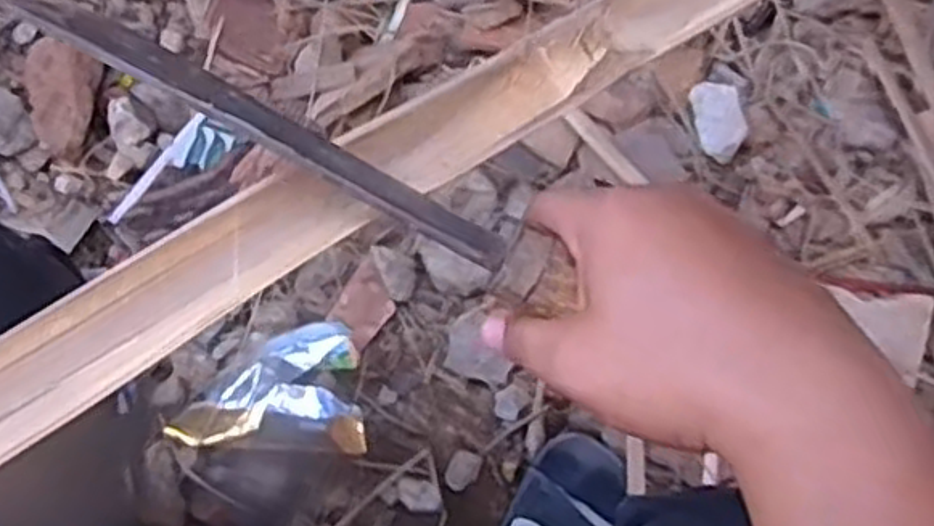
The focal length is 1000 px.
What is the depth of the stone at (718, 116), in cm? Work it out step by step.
Endpoints: (708, 80), (728, 162)
Actual span ≈ 6.6 cm
Apparent span = √((728 − 708)² + (162 − 80)²) = 84 px
Depth = focal length × actual span / apparent span = 1000 × 6.6 / 84 = 78.6 cm
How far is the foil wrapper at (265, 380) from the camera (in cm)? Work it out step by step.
Endpoints: (162, 432), (367, 439)
Actual span ≈ 15.5 cm
Apparent span = √((367 − 162)² + (439 − 432)²) = 205 px
Depth = focal length × actual span / apparent span = 1000 × 15.5 / 205 = 75.6 cm
